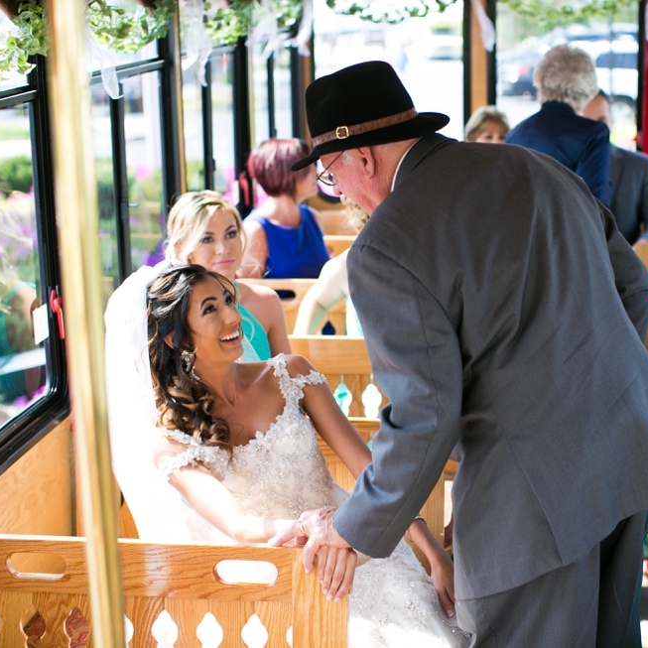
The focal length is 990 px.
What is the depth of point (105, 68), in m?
3.016
